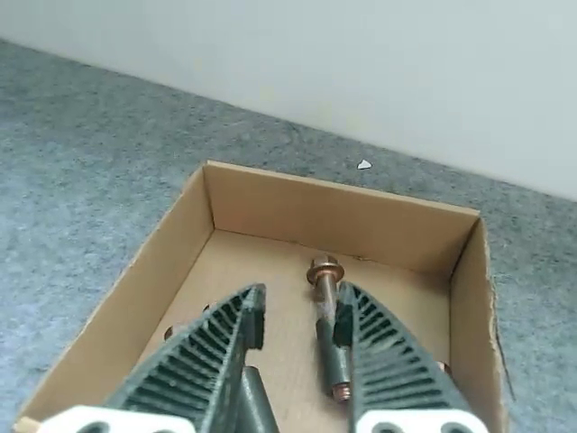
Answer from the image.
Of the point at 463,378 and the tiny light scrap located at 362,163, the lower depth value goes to the point at 463,378.
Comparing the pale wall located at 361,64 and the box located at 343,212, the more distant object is the pale wall.
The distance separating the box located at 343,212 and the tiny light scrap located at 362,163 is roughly 11 cm.
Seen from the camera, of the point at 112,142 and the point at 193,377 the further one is the point at 112,142.
